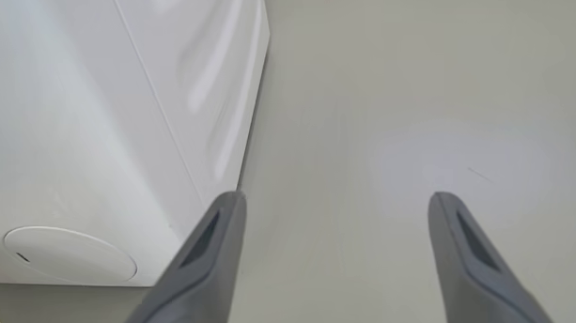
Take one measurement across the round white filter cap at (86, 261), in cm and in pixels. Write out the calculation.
Actual span ≈ 10.5 cm
Edge pixels: (3, 241), (134, 273)
Apparent span = √((134 − 3)² + (273 − 241)²) = 135 px
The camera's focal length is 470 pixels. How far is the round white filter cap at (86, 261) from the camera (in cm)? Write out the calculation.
Distance from the camera = focal length × actual span ÷ apparent span = 470 × 10.5 ÷ 135 = 36.6 cm
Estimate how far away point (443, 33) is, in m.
0.713
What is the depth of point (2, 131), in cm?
26.6
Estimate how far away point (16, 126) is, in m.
0.263
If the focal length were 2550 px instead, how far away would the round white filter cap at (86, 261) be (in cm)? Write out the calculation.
Distance from the camera = focal length × actual span ÷ apparent span = 2550 × 10.5 ÷ 135 = 198.3 cm
